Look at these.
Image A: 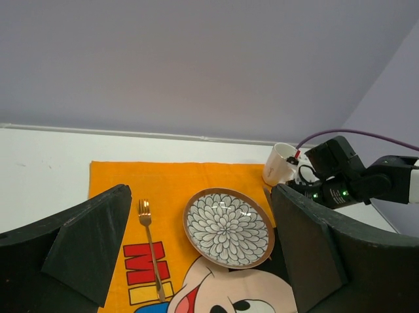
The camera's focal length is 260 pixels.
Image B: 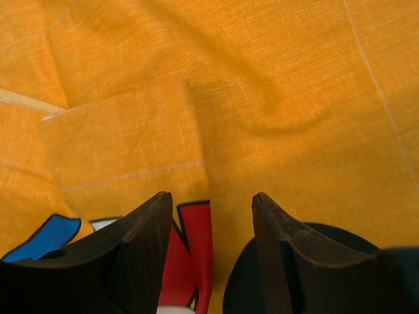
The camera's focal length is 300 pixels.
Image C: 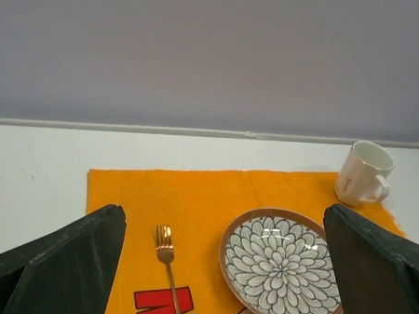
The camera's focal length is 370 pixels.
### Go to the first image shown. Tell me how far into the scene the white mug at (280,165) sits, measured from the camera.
Looking through the camera, the white mug at (280,165) is about 0.681 m away.

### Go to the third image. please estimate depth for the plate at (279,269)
Looking through the camera, the plate at (279,269) is about 0.542 m away.

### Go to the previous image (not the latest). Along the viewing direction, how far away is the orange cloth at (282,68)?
From where the picture was taken, the orange cloth at (282,68) is about 0.209 m away.

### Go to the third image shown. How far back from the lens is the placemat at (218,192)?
The placemat at (218,192) sits 0.655 m from the camera.

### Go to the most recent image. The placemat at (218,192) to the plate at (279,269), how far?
The real-world distance between the placemat at (218,192) and the plate at (279,269) is approximately 0.179 m.

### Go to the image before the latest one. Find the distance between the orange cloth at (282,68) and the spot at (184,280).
The real-world distance between the orange cloth at (282,68) and the spot at (184,280) is approximately 0.154 m.

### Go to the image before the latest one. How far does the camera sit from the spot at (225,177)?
The distance between the lens and the spot at (225,177) is 0.208 m.

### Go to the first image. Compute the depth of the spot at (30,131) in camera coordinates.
The camera depth at the spot at (30,131) is 0.648 m.

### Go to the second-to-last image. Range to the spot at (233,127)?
The photo places the spot at (233,127) at a depth of 0.209 m.

